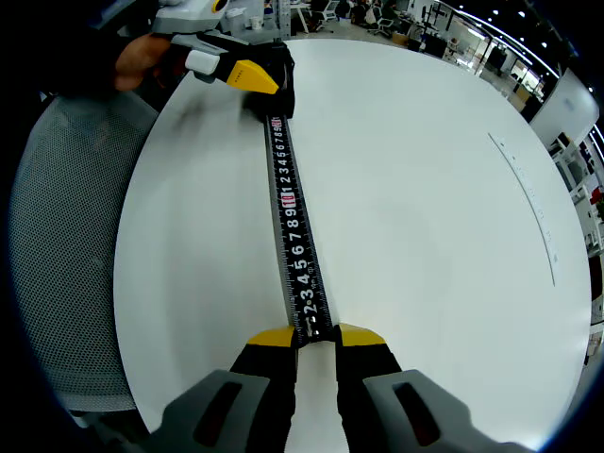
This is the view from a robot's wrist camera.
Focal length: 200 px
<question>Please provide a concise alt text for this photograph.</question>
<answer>Two grippers extending a tape measure over a white table</answer>
<question>Where along the depth axis is the spot at (284,83), counting from the camera? Use millimeters.</question>
<answer>160</answer>
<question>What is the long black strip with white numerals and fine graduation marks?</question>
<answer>An extended tape measure blade</answer>
<question>Tell me if point (308,78) is nearer to the camera than 140 millimeters. Yes or no?</question>
<answer>No</answer>
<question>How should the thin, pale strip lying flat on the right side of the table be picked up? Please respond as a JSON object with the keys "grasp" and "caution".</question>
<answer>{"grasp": "Pinch it across its narrow width near the middle", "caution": "Lift gently to avoid bending it or scraping the table"}</answer>
